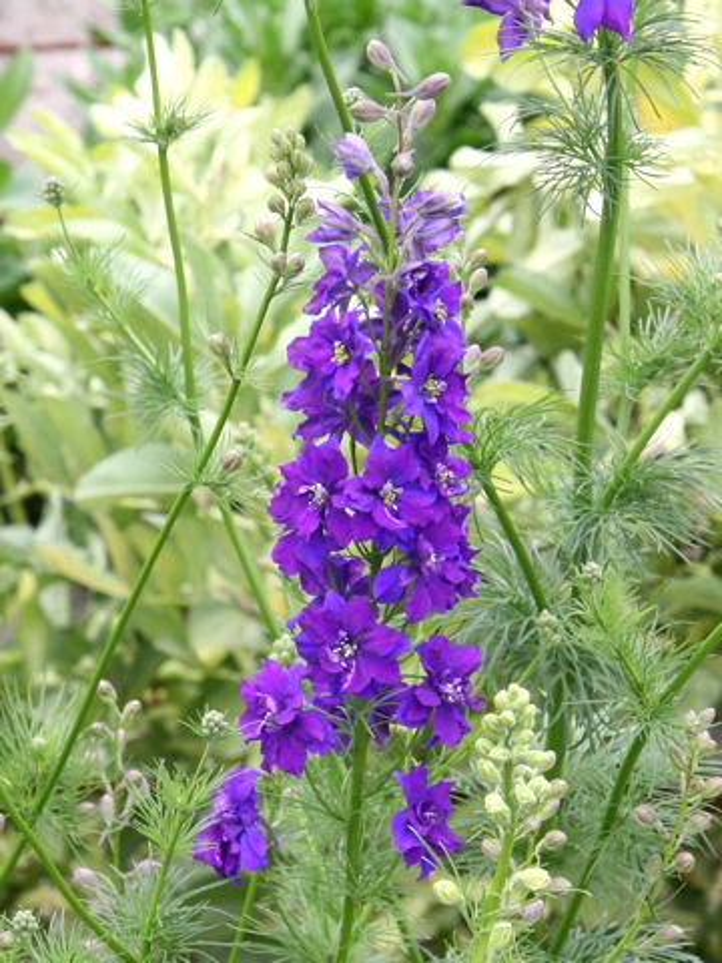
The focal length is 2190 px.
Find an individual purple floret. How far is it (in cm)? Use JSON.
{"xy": [442, 691], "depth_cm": 64.3}
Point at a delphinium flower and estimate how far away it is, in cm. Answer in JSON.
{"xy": [374, 486], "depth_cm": 61.5}
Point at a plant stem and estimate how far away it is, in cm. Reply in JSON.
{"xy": [600, 263], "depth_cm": 70.8}
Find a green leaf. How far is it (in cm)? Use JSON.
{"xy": [133, 476], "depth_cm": 102.8}
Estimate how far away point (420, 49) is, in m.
1.350
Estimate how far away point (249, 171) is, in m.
1.208
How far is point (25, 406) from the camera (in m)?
1.146
